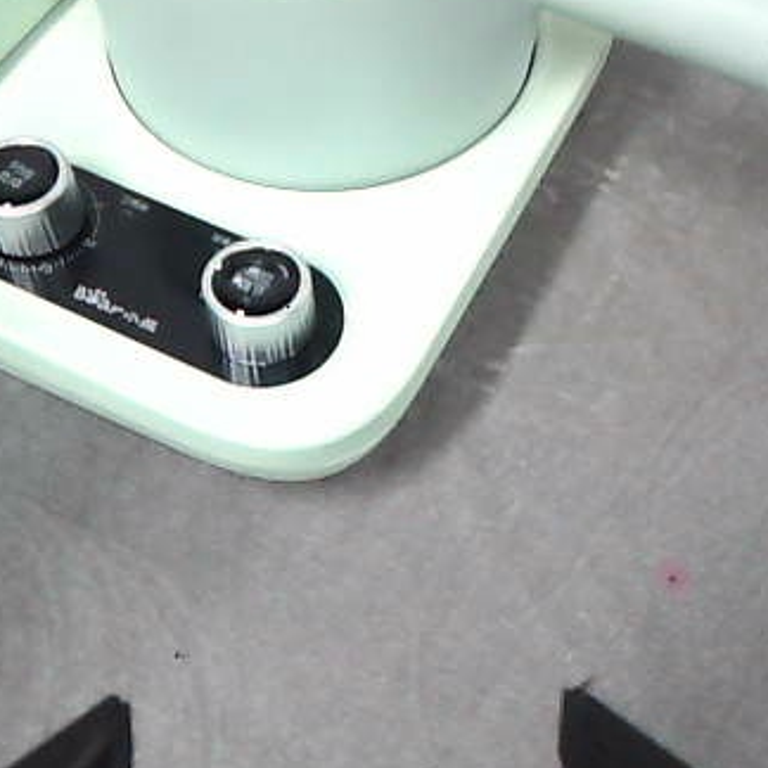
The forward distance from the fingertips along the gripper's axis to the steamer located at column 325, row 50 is 225 millimetres.
